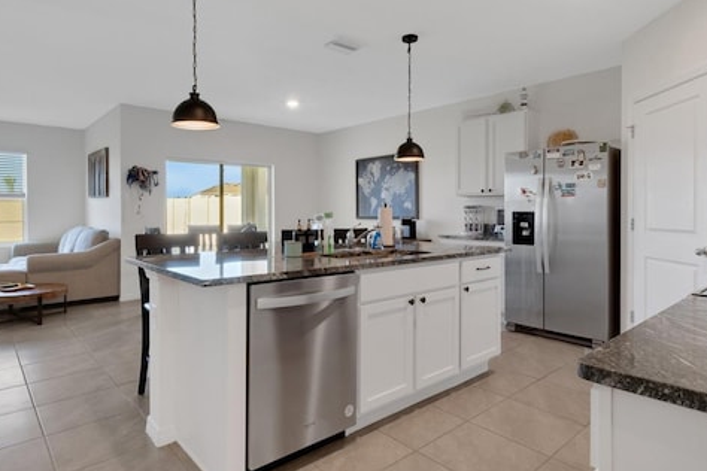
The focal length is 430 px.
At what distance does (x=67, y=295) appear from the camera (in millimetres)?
5190

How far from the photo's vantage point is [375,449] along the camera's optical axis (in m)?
2.27

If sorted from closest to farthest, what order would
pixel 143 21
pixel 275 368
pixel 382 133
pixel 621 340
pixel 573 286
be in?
pixel 621 340, pixel 275 368, pixel 143 21, pixel 573 286, pixel 382 133

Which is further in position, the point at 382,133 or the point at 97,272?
the point at 382,133

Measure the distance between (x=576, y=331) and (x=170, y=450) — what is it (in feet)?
11.1

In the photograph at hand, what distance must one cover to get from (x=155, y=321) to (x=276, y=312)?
727 mm

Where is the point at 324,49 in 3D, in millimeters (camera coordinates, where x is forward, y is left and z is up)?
(3595, 255, 1614)

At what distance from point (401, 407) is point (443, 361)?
1.25 feet

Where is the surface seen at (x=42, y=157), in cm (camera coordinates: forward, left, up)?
(670, 499, 127)

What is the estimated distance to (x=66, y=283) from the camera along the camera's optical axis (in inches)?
202

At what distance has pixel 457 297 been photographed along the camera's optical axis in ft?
9.28

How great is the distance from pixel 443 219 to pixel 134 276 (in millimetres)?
4105

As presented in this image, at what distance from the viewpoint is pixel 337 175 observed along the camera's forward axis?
7.32 metres

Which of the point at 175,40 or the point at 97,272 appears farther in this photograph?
the point at 97,272

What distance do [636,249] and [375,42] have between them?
264 centimetres

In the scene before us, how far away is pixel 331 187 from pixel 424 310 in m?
5.10

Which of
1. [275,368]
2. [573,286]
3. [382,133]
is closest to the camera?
[275,368]

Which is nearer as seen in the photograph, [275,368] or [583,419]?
[275,368]

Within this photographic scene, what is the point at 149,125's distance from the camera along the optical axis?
559cm

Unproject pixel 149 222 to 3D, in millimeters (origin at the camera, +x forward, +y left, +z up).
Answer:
(5715, 2744, 183)

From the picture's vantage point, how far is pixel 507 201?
170 inches

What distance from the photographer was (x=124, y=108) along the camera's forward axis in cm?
536

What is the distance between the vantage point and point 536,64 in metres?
3.96
